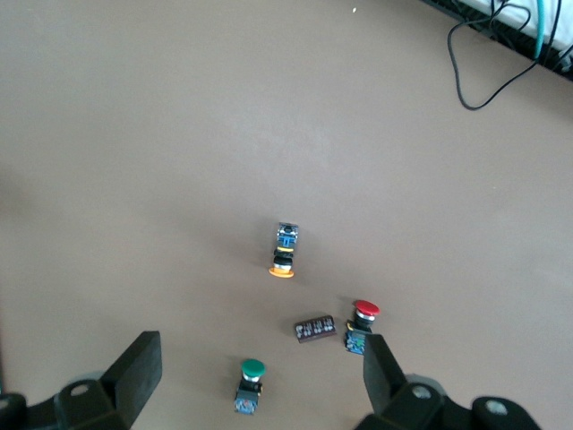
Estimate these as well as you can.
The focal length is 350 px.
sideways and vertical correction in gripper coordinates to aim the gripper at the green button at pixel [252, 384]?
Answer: 4.4 cm left / 25.1 cm down
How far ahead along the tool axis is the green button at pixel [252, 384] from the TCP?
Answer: 35.9 cm
